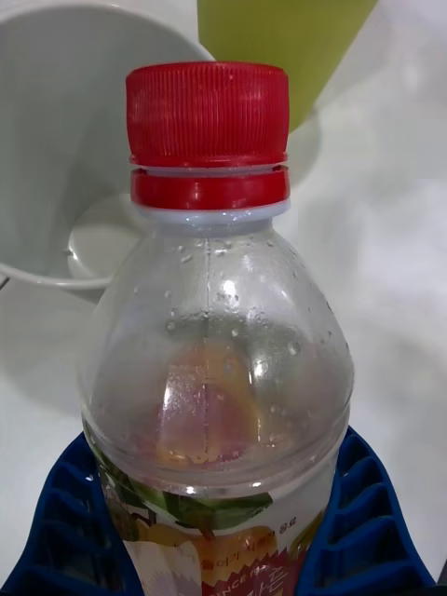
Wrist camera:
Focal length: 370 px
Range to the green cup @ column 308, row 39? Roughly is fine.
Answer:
33 cm
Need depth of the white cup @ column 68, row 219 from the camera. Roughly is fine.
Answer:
42 cm
